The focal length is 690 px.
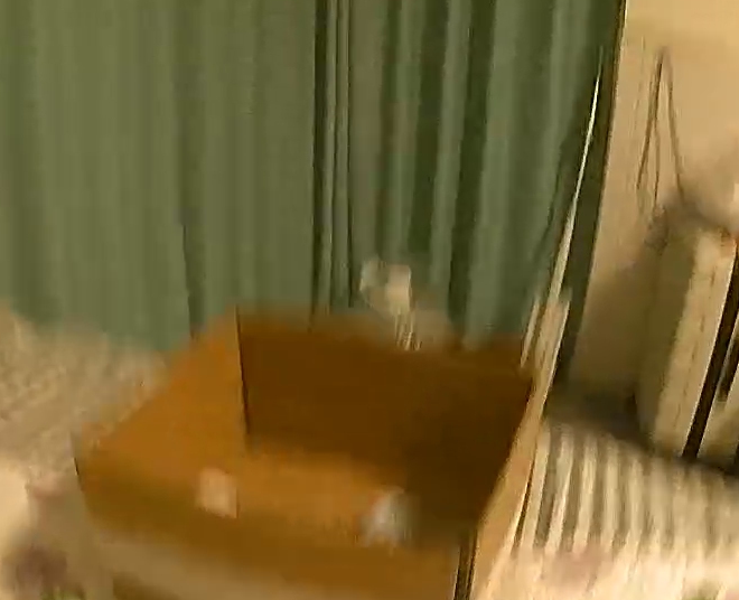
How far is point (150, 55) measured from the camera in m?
1.376

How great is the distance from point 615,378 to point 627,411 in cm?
13.4

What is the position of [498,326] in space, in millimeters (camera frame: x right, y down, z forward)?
(434, 81, 2310)

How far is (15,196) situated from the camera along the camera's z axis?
109.9 centimetres

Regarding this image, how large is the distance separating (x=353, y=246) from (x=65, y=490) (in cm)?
193.0

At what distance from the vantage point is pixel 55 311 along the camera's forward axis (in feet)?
4.037

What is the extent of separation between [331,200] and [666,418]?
4.059 ft

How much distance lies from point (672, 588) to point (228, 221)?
158.2 cm

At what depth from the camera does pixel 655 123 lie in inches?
74.59

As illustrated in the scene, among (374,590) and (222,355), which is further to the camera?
(222,355)

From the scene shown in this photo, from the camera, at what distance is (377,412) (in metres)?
0.475

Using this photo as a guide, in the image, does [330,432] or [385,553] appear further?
[330,432]

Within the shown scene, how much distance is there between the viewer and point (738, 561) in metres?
0.394

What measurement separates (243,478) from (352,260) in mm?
1896

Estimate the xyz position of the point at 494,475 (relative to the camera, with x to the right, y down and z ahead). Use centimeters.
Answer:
(8.7, 11.8, 45.9)

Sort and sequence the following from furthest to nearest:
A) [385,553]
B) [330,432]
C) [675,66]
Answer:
1. [675,66]
2. [330,432]
3. [385,553]

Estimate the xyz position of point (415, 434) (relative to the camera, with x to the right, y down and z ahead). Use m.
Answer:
(0.032, 0.093, 0.471)

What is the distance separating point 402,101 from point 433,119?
0.114m

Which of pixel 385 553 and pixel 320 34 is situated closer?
pixel 385 553

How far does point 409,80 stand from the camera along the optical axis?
2135 millimetres

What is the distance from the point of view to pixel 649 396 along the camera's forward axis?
1808 mm

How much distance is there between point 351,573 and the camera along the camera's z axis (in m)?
0.292

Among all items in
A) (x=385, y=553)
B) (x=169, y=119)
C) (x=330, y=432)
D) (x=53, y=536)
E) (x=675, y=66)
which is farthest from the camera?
(x=675, y=66)
